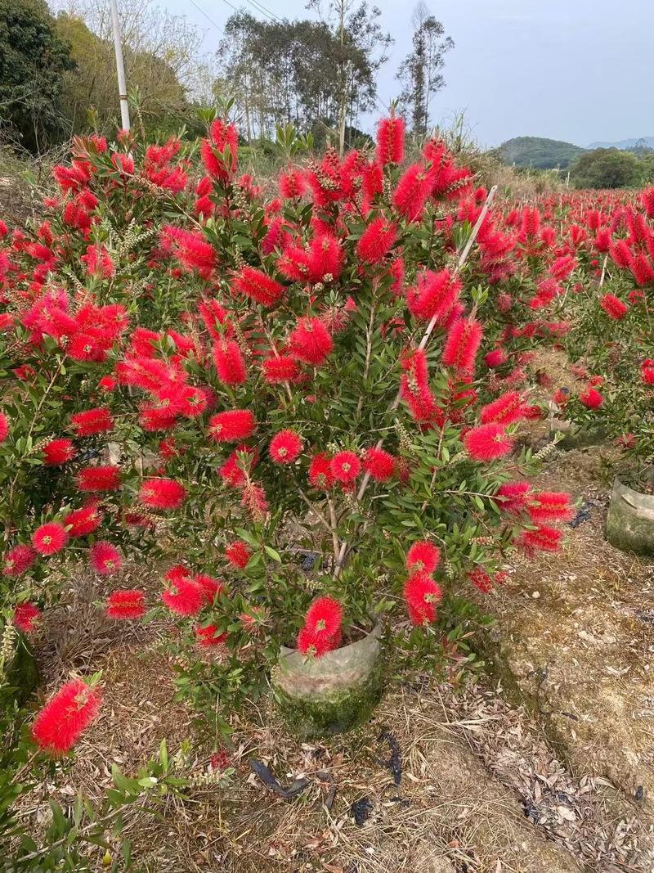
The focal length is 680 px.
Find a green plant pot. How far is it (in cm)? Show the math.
Position in the image: (329, 687)
Edges: (279, 711), (382, 662)
Size in the image = √((382 − 279)² + (711 − 662)²) = 114 px
Real size ≈ 28.5 cm
Depth = focal length × real size ÷ size in the image = 680 × 28.5 ÷ 114 = 170.0 cm
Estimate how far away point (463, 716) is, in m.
1.895
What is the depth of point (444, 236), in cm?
159.9
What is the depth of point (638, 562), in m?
2.433
